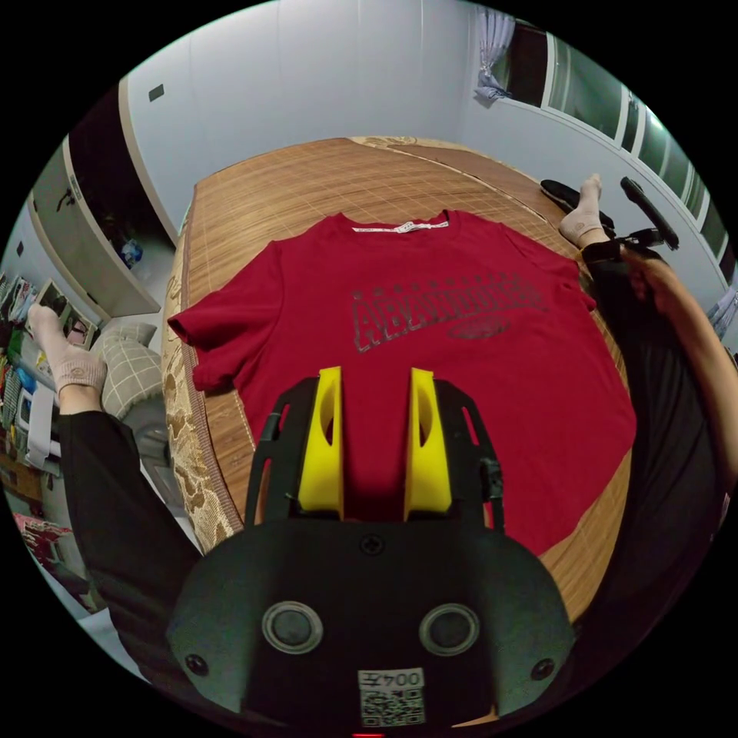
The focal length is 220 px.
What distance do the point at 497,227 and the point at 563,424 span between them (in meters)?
0.365

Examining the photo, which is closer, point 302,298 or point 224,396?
point 224,396

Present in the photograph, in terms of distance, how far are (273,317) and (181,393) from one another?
0.134 metres

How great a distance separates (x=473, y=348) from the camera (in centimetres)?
20.6

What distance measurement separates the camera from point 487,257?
0.902 ft

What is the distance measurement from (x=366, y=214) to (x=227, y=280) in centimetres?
25.9

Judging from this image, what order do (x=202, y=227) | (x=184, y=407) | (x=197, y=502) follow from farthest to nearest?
(x=202, y=227) → (x=184, y=407) → (x=197, y=502)

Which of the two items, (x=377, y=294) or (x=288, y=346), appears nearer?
(x=288, y=346)

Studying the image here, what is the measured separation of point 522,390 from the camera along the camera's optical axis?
18.9 cm

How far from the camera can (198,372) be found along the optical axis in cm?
16.3

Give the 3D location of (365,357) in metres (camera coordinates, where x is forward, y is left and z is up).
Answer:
(0.195, 0.006, 0.016)

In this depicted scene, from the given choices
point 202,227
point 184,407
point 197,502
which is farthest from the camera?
point 202,227

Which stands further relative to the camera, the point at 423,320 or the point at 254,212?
the point at 254,212

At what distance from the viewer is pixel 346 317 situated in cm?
21.3

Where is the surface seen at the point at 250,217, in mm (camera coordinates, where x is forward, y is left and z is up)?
(330, 246, 322)

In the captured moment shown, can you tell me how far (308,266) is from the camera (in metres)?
0.244

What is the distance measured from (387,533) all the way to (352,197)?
0.520m

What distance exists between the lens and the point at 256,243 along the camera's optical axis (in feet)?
0.931

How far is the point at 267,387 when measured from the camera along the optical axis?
0.175 metres

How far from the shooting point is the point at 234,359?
6.92 inches

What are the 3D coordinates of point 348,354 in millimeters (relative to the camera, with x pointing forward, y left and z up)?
(195, 21, 19)

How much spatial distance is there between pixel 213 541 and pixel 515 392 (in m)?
0.320

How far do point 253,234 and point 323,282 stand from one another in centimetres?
21.6
